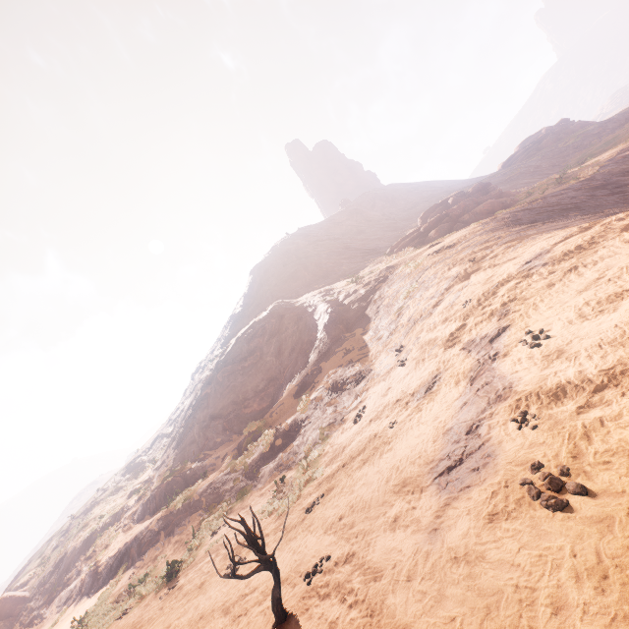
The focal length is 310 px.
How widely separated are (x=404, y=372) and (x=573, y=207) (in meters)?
13.3

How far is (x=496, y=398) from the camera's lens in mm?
6613

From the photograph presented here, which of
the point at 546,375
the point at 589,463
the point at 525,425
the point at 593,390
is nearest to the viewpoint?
the point at 589,463

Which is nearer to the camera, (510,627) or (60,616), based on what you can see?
(510,627)

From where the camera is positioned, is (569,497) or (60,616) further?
(60,616)

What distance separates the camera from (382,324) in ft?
56.5

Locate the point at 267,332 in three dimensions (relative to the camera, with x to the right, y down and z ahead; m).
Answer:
(-3.98, 1.55, 26.84)

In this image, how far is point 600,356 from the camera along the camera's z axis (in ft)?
18.0

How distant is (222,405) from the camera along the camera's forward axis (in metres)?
25.2

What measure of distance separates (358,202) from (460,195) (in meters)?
38.5

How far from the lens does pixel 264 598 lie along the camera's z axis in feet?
21.2

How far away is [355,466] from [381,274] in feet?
48.5

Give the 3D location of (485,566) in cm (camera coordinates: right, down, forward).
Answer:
(204, 302, 377)

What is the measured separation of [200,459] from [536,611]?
888 inches

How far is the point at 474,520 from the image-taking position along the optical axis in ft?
14.7

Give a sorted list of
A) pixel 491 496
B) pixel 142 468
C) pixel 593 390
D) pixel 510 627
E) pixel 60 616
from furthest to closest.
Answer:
pixel 142 468, pixel 60 616, pixel 593 390, pixel 491 496, pixel 510 627

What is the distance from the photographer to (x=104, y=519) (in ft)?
87.2

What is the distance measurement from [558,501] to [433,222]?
27.9 meters

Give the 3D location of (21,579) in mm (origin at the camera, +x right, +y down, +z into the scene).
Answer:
(-28932, 26121, 31016)

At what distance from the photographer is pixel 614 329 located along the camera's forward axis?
5.79 m

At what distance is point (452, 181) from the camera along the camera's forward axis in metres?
78.1

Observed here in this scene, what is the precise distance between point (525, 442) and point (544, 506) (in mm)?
1386
